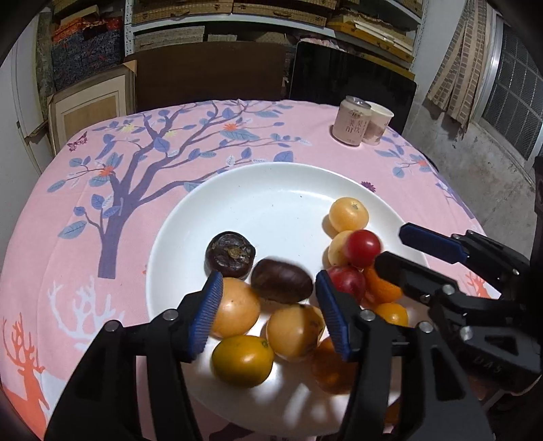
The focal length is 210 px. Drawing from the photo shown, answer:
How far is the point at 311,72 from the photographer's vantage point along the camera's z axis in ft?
3.009

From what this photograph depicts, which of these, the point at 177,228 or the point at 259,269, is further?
the point at 177,228

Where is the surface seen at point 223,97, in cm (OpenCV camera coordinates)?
(-24.9, -70.6, 99.7)

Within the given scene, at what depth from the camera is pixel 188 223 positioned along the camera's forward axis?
0.575 feet

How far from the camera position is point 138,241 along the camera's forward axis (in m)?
0.182

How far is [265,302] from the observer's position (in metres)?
0.160

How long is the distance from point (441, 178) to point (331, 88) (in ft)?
3.124

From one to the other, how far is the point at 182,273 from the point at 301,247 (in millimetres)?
113

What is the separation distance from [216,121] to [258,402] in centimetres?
41.6

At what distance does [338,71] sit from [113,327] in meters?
1.355

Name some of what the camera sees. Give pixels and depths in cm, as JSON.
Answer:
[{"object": "plate", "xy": [271, 189], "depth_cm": 23.2}]

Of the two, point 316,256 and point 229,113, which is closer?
point 316,256

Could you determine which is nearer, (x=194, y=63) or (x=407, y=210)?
(x=407, y=210)

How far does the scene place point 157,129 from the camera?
32.6 cm

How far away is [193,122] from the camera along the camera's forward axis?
0.348 meters

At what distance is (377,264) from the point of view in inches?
4.40

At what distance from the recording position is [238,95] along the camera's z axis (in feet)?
3.319

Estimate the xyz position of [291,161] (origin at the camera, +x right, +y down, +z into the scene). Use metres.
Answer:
(0.035, -0.094, 0.303)
